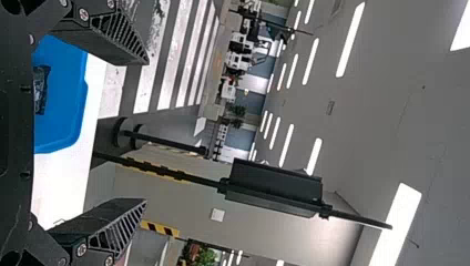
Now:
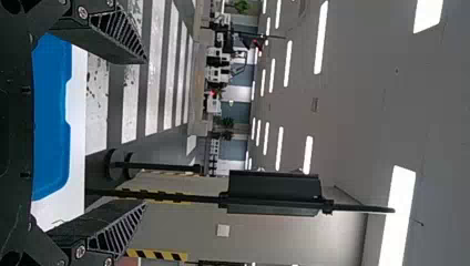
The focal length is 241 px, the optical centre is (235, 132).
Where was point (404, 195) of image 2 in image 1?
[405, 215]
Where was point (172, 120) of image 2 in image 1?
[185, 99]
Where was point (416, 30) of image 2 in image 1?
[454, 48]
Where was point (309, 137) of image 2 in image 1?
[318, 140]
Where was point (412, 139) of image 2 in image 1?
[425, 159]
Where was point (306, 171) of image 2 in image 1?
[309, 172]
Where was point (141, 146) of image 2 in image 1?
[151, 120]
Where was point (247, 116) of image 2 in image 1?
[260, 108]
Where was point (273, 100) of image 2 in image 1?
[288, 96]
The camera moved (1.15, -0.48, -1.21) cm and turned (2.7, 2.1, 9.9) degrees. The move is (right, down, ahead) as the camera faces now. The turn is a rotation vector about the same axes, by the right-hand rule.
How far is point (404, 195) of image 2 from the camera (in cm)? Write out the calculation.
In image 1: (405, 215)
Lens distortion: small
With the camera's turn undone = (405, 215) rotated by (-2.7, -2.1, -9.9) degrees = (407, 196)
Shift in x = 407 - 404 = 3 px, too small to triangulate
Depth: about 204.9 cm
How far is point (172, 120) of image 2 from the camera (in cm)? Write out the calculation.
In image 1: (185, 99)
Lens distortion: small
With the camera's turn undone = (185, 99) rotated by (-2.7, -2.1, -9.9) degrees = (172, 120)
Shift in x = 172 - 172 = 0 px, too small to triangulate
Depth: about 486.4 cm
